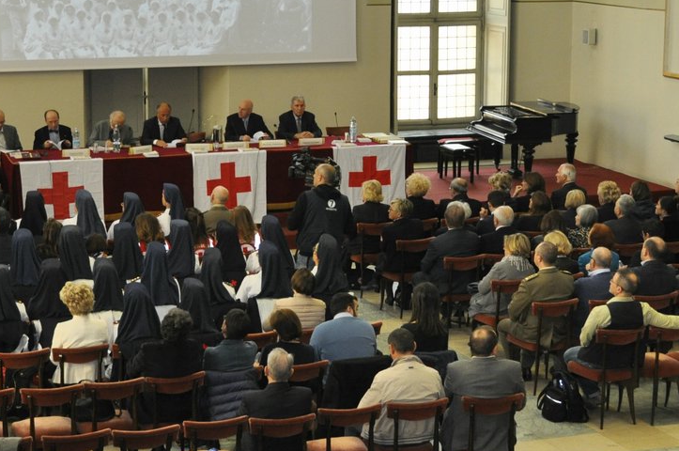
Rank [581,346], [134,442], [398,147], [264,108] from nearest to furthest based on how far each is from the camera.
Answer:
[134,442] → [581,346] → [398,147] → [264,108]

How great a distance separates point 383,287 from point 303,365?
4.00 metres

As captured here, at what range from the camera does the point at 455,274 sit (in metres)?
10.7

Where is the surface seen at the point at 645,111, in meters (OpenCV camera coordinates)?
(3.75, -1.41, 16.68)

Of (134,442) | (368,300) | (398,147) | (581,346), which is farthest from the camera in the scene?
(398,147)

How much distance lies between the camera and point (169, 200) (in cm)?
1145

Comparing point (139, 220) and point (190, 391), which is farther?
point (139, 220)

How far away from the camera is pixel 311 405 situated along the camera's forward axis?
719 centimetres

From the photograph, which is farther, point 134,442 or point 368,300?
point 368,300

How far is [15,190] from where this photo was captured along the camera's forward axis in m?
13.0

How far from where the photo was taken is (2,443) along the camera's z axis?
22.2ft

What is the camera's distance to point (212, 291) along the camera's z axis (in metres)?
9.44

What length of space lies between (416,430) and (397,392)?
0.25 m

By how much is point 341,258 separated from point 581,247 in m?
2.02

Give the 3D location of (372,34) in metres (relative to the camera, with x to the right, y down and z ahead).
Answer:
(0.42, -2.47, 17.31)

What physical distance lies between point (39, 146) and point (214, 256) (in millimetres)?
5257

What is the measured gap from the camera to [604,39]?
17.5 metres

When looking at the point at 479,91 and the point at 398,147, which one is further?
the point at 479,91

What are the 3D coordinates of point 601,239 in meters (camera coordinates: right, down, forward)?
(1.96, 0.10, 10.21)

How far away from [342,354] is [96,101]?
942cm

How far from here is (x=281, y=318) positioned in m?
7.66

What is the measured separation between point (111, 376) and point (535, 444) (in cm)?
273

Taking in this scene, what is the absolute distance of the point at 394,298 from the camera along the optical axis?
11.7m
